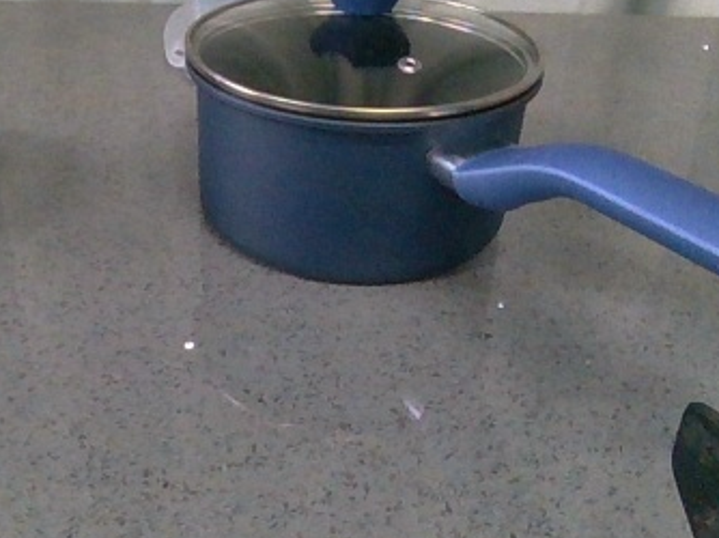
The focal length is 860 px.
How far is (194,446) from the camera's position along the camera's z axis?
0.303 m

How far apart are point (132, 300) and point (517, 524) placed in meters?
0.185

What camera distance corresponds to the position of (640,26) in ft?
2.488

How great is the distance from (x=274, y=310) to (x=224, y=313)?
0.071 ft

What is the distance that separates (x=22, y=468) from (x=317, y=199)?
0.535 feet

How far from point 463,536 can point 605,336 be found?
0.132 metres

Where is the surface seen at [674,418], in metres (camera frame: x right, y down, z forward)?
(0.116, 0.055, 0.341)

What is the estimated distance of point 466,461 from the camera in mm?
311

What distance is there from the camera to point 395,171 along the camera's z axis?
1.186 ft

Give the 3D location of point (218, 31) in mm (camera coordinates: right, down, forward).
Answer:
(-70, -117, 414)

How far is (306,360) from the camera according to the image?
34.9 cm

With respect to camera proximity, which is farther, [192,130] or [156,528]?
[192,130]

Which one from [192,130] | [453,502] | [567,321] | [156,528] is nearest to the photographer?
[156,528]

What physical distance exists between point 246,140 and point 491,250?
13.5 centimetres

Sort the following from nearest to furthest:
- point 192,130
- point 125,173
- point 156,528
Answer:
point 156,528
point 125,173
point 192,130

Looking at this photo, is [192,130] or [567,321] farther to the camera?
[192,130]

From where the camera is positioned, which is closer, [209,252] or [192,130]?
[209,252]

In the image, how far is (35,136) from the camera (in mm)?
503

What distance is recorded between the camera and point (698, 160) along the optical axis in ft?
1.784

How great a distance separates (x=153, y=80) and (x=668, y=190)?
0.401m

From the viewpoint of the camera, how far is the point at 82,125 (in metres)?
0.520

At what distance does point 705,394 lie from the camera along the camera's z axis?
13.95 inches

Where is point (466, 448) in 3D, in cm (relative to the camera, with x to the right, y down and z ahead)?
(3.7, 6.4, 31.6)
